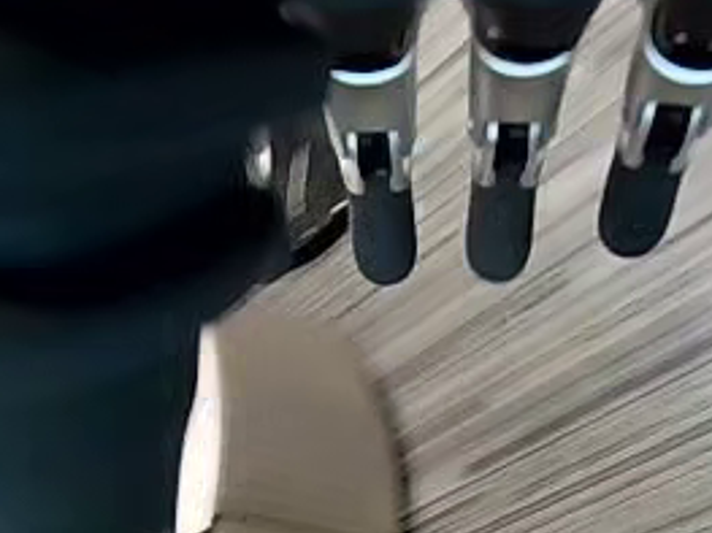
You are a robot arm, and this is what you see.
**How far back from the lens is the point at column 488, row 55? [millimeters] Return JSON.**
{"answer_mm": 133}

**Find the distance between the point at column 615, row 228 and the point at column 670, row 280. [millimeters] Return JSON.**
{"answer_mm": 601}

**Does the point at column 553, row 480 fall at a range of less than 400 millimetres from the camera? Return JSON.**
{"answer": false}

